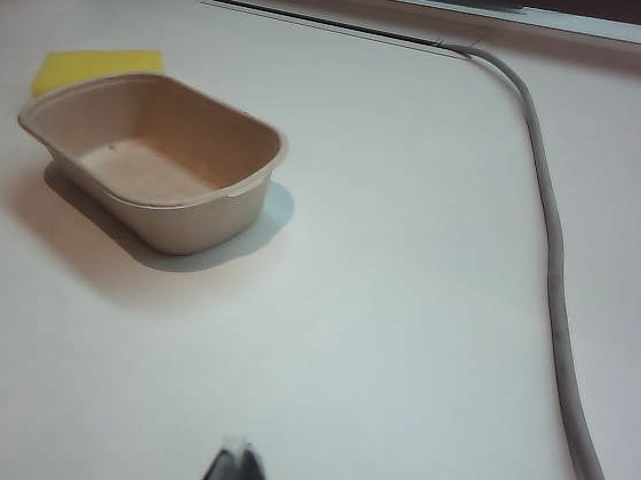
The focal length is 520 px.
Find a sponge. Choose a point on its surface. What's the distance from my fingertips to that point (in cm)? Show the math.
Where the fingertips would meet: pixel (233, 460), depth ≈ 9.6 cm
Sponge: pixel (63, 68), depth ≈ 45.3 cm
Forward = object depth − fingertip depth = 45.3 − 9.6 = 35.7 cm
Right of the fingertips ≈ -18.0 cm
Down from the fingertips ≈ -20.2 cm
Total distance = √(forward² + right² + down²) = √(35.7² + (-18.0)² + (-20.2)²) = 44.8 cm
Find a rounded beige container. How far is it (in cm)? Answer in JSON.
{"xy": [177, 162], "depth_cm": 38.6}
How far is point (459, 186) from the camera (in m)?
0.36
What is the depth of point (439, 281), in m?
0.29
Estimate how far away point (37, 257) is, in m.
0.31
